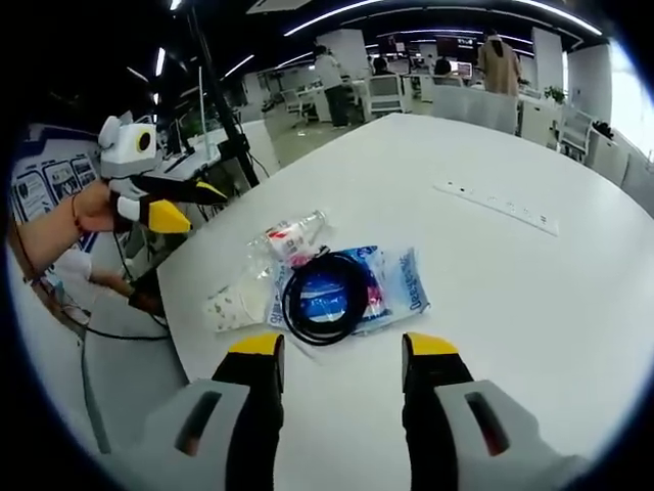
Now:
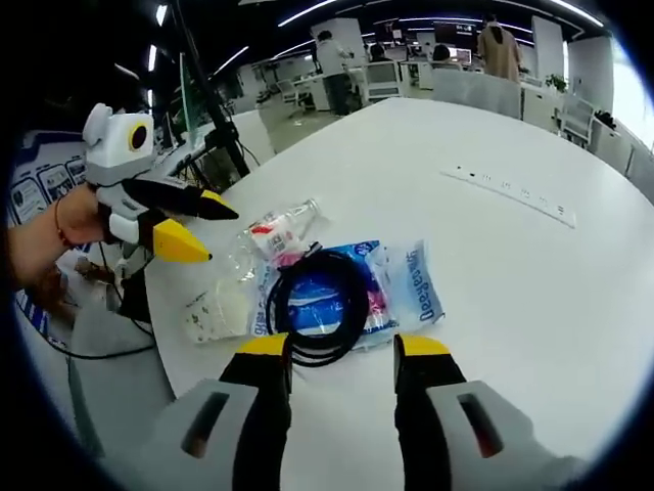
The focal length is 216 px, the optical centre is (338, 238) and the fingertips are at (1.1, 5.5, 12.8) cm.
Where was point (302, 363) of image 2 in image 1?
[313, 343]
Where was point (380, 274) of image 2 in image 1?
[378, 273]
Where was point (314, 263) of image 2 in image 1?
[322, 263]
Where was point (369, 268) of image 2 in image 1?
[368, 267]
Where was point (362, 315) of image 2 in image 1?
[362, 306]
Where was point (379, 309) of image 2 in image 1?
[376, 300]
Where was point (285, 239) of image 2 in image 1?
[297, 243]
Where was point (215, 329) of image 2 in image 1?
[236, 318]
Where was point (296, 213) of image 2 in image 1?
[306, 221]
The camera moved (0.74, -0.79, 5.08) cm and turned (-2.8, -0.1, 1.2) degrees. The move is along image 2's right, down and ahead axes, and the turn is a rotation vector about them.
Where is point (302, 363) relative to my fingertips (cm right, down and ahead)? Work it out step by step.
Same point in image 1: (313, 343)
Lens distortion: too large to triangulate
Depth ~ 16.9 cm
Right of the camera ~ -3.2 cm
Down from the camera ~ 11.3 cm
Offset = (right, down, depth) - fingertips = (-3.2, 11.3, 16.9) - (1.1, 5.5, 12.8) = (-4.3, 5.8, 4.1) cm
Between the fingers? no
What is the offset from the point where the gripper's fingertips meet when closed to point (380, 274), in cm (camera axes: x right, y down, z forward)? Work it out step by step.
Same point in image 1: (378, 273)
Lens distortion: small
Without the rotation = (378, 273) rotated by (2.8, 0.1, -1.2) degrees = (379, 261)
Parallax in y = 261 - 274 = -13 px
Pixels from centre = 261 - 238 = 23 px
Depth = (focal length * move down - pixels from centre * move ahead) / parallax = (216 * (-0.79) - 23 * 5.08) / (-13) = (-170.64 - 116.84) / (-13) = -287.48 / (-13) = 22.1 cm
Right of the camera = (x - centre x) * depth / focal length = (380 - 338) * 22.1 / 216 = 4.3 cm
Down from the camera = (y - centre y) * depth / focal length = (274 - 238) * 22.1 / 216 = 3.7 cm
Offset = (right, down, depth) - fingertips = (4.3, 3.7, 22.1) - (1.1, 5.5, 12.8) = (3.2, -1.8, 9.3) cm
Between the fingers? no
